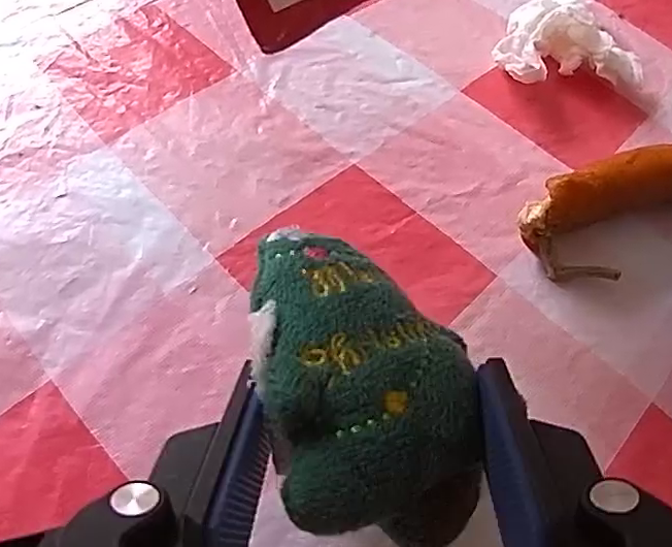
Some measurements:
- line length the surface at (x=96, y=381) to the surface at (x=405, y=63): 14.8 centimeters
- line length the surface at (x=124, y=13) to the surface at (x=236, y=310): 13.5 centimeters
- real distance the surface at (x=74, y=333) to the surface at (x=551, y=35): 18.6 centimeters
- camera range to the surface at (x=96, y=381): 14.3 centimeters
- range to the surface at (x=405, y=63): 21.6 centimeters
